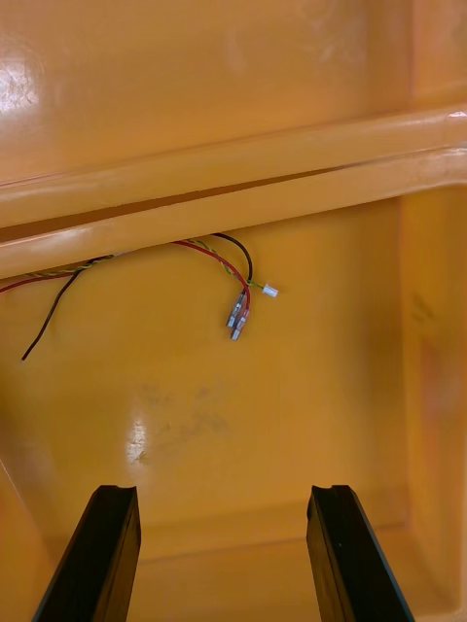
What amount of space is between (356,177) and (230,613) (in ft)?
1.006

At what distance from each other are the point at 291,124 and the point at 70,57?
11.9 centimetres

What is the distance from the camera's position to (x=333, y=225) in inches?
8.91

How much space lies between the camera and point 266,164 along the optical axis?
153 mm

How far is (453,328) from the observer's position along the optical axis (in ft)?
0.657

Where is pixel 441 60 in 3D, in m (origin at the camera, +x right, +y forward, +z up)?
(0.100, 0.175, 0.115)

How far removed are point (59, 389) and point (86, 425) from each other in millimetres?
33

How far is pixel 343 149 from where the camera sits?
15.1cm

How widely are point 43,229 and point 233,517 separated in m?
0.262

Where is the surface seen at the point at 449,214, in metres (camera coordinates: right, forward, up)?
(0.108, 0.183, 0.046)

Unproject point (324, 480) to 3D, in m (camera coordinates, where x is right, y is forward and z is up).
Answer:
(0.077, 0.296, -0.132)

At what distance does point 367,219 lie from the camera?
0.225 metres

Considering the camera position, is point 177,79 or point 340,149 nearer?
point 340,149

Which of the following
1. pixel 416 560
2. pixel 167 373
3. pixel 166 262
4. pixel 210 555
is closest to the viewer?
pixel 166 262

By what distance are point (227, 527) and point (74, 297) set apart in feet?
0.722

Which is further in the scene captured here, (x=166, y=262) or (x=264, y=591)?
(x=264, y=591)

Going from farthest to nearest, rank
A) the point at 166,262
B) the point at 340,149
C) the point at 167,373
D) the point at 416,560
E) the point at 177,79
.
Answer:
the point at 416,560 > the point at 167,373 > the point at 166,262 > the point at 177,79 > the point at 340,149

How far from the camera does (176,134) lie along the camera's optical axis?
207 millimetres

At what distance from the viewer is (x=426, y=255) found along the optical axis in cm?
21.0

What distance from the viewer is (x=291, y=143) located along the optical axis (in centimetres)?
15.0

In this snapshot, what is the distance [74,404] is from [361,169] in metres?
0.232

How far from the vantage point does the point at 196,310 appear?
0.799ft

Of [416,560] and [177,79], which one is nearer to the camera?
[177,79]
